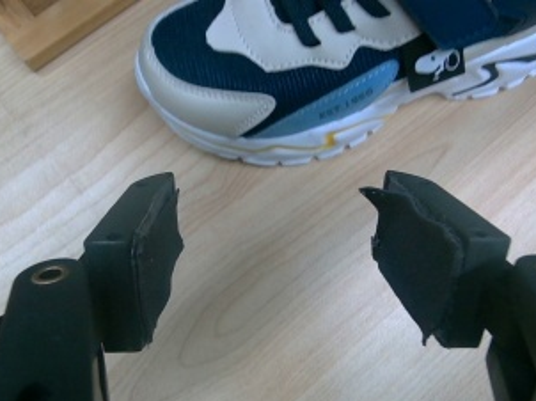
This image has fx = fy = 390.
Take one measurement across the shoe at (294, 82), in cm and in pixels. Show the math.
Physical span ≈ 19.8 cm
Edge pixels: (139, 82), (519, 82)
Span in the image = 519 - 139 = 380 px
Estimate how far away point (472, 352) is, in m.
0.181
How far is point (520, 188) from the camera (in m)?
0.198
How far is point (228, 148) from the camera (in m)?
0.188
